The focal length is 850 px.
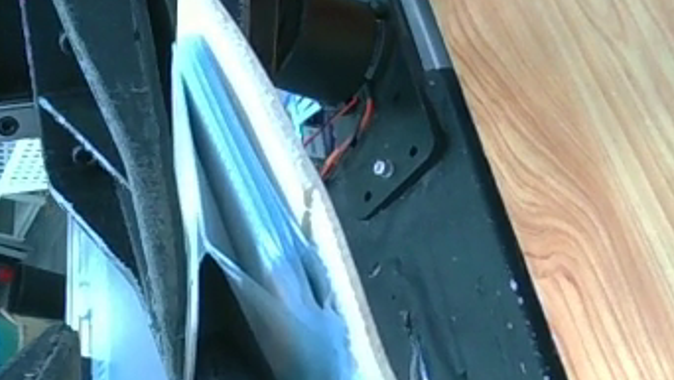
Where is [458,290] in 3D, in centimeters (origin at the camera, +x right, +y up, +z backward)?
(5.5, -4.8, -41.7)

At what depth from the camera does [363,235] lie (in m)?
0.483

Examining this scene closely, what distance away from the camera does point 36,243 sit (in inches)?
154.29

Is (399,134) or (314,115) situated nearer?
(399,134)

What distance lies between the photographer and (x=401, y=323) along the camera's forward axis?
440 millimetres

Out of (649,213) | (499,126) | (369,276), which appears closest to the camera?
(649,213)

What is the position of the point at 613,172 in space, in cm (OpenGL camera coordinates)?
(10.7, 0.6, -36.3)

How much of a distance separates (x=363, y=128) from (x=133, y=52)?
13.79 inches

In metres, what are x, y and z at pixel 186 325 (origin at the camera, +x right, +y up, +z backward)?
(-0.027, -0.024, -0.149)

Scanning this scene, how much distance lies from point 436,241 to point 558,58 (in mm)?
102

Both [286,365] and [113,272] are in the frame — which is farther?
[113,272]

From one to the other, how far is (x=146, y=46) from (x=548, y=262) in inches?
10.23

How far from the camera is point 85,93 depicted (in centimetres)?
18.9

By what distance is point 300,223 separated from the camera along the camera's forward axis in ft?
0.356

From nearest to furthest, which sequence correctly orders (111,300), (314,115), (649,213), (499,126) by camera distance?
(649,213) → (499,126) → (314,115) → (111,300)

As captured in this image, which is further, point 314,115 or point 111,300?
point 111,300

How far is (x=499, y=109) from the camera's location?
42.6cm

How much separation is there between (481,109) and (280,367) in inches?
13.18

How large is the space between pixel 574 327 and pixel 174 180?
0.802 feet

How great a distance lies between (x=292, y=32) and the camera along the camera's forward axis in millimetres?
475

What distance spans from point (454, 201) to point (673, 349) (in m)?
0.137

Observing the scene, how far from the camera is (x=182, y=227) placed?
15.3cm

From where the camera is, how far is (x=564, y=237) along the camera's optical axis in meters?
0.376
